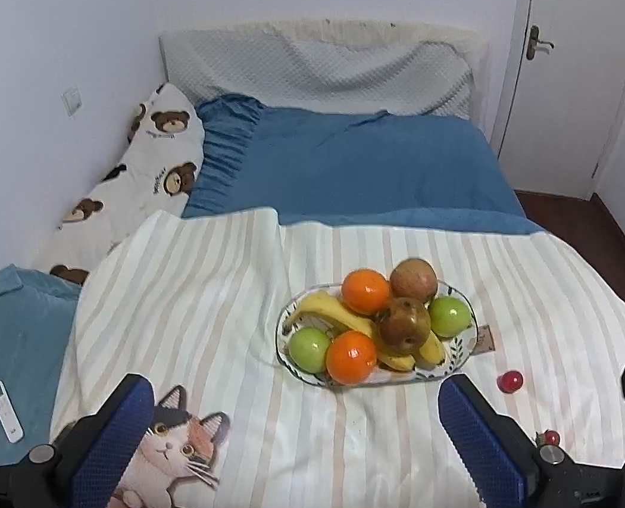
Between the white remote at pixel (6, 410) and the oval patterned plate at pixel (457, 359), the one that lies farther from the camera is the white remote.
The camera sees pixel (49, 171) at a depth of 89 centimeters.
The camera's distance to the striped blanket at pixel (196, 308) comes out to 49 centimeters.
